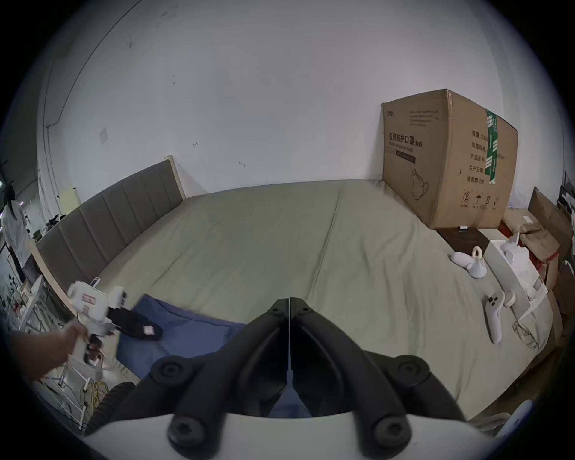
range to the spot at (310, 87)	29.6 inches
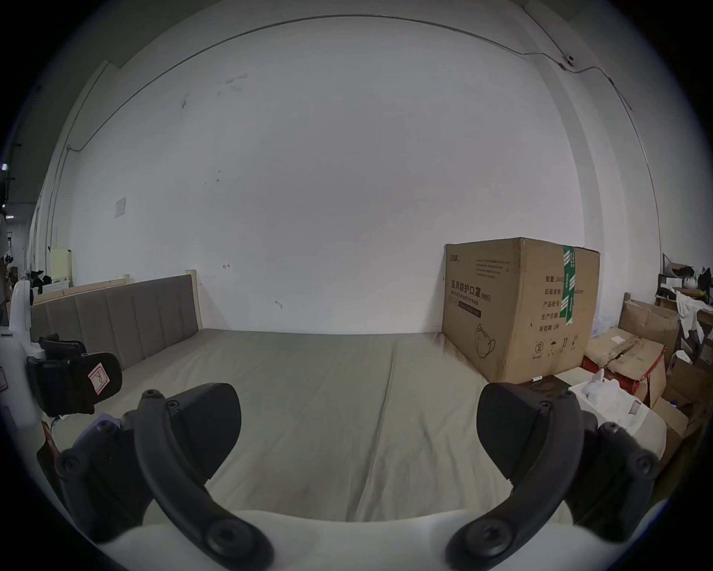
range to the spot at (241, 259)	43.7 inches
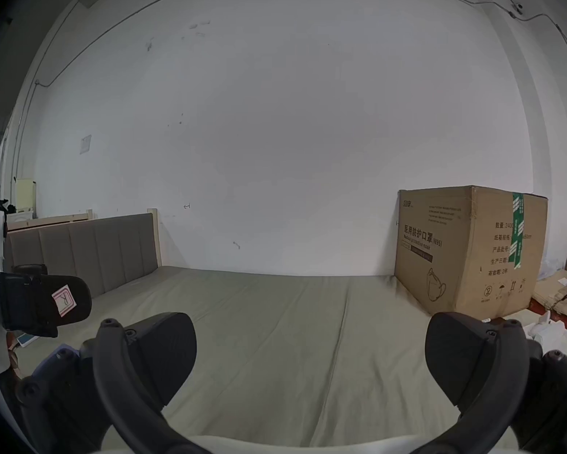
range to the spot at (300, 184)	43.2 inches
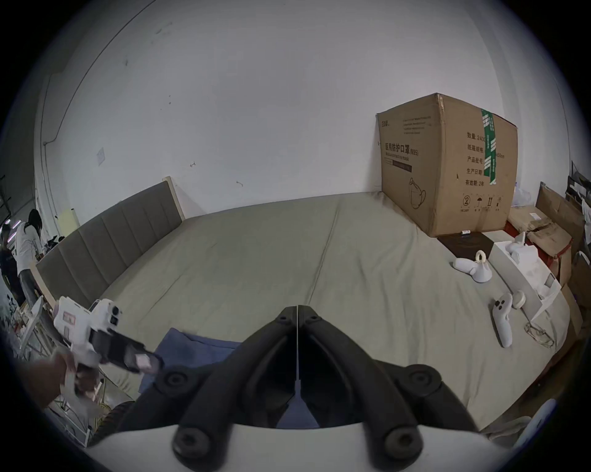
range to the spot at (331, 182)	41.6 inches
